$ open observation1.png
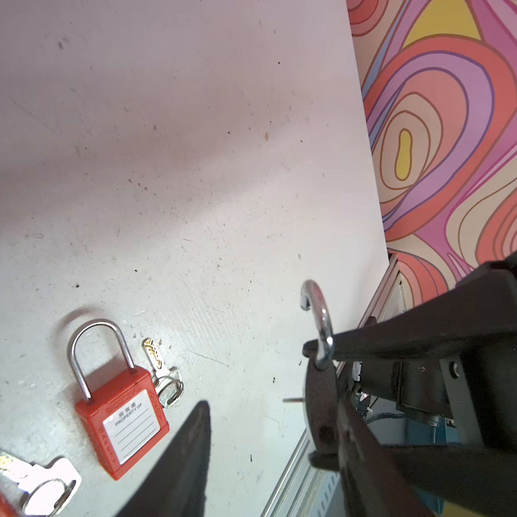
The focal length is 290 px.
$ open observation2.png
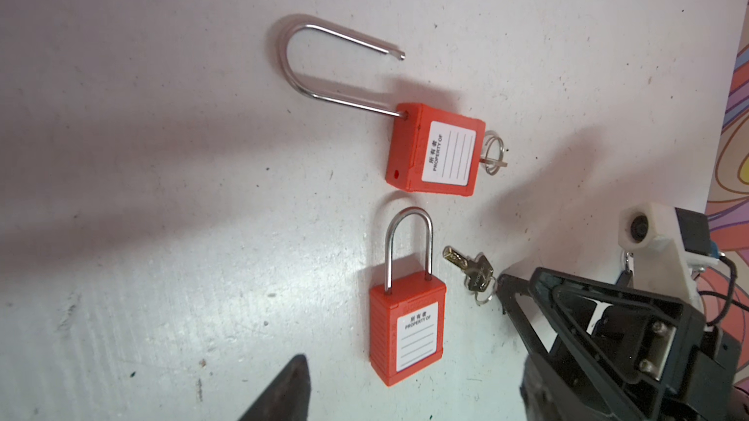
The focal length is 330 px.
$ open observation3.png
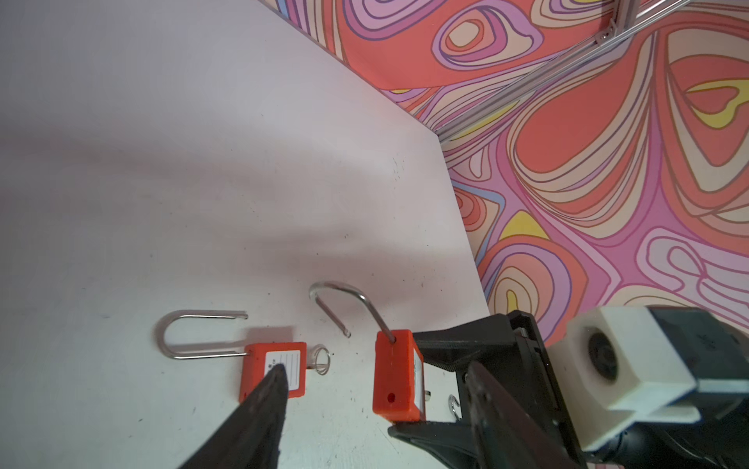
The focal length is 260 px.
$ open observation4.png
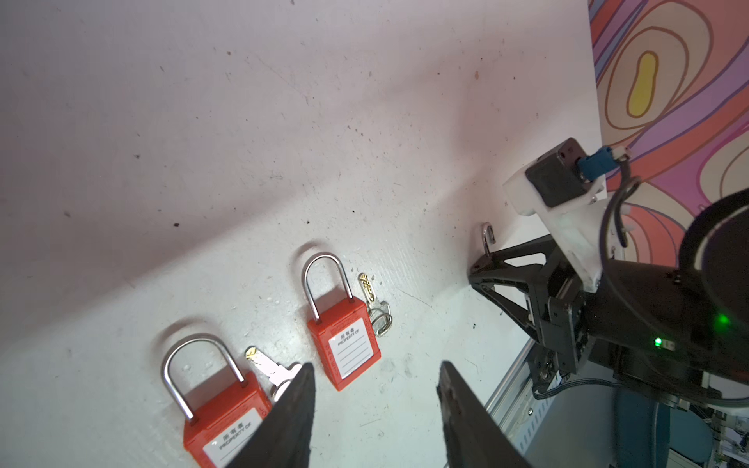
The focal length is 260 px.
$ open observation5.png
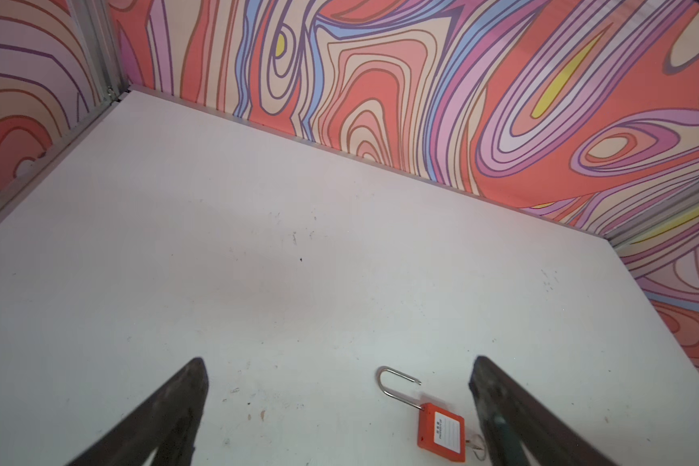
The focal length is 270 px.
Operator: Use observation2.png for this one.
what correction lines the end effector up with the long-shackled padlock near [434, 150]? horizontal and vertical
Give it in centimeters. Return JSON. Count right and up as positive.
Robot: {"right_cm": 1.1, "up_cm": 3.3}
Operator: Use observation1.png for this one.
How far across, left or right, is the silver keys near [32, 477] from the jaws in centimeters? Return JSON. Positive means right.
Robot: {"right_cm": -12.7}
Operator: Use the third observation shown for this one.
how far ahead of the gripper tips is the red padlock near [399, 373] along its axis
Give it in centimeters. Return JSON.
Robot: {"result_cm": 2.9}
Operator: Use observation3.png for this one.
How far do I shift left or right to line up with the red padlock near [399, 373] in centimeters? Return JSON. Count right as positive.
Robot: {"right_cm": 1.3}
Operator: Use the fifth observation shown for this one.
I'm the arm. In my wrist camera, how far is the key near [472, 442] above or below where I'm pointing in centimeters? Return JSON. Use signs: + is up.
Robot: {"up_cm": -26.6}
